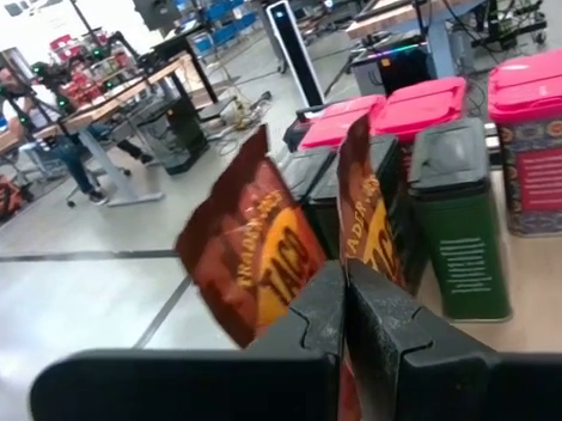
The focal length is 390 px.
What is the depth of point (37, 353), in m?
2.053
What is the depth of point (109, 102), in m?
2.947
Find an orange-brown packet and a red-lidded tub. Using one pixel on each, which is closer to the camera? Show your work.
Orange-brown packet: pixel (362, 215), depth ~ 12.4 cm
Red-lidded tub: pixel (547, 85), depth ~ 18.2 cm
Depths: 12.4 < 18.2
Closer to the camera: orange-brown packet
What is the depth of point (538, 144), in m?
0.182
